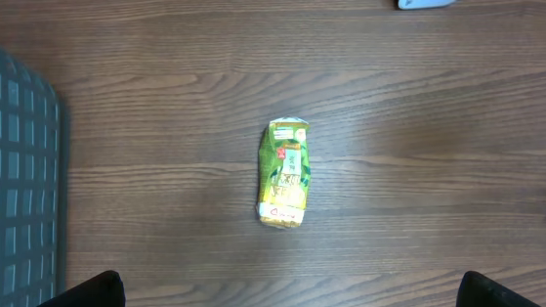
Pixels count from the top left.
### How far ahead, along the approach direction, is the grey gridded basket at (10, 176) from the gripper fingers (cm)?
The remaining forward travel before the fingers are even with the grey gridded basket at (10, 176) is 21.1 cm.

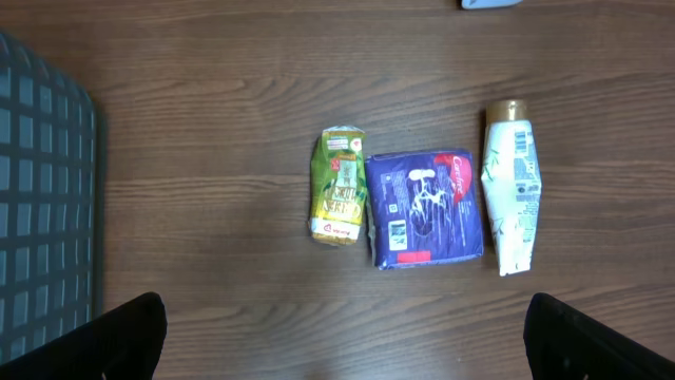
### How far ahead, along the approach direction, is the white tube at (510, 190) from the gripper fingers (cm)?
The remaining forward travel before the fingers are even with the white tube at (510, 190) is 30.1 cm.

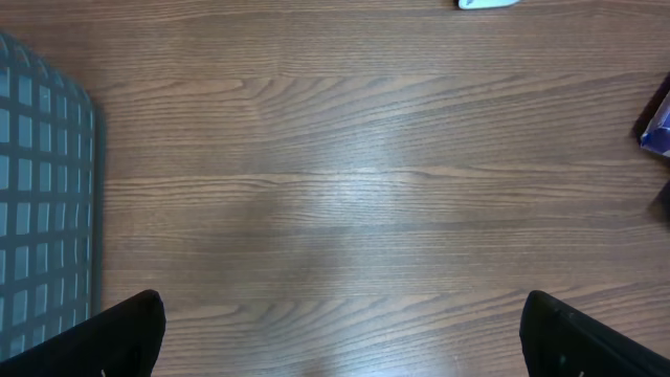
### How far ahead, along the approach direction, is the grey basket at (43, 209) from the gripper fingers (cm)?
The remaining forward travel before the fingers are even with the grey basket at (43, 209) is 20.4 cm.

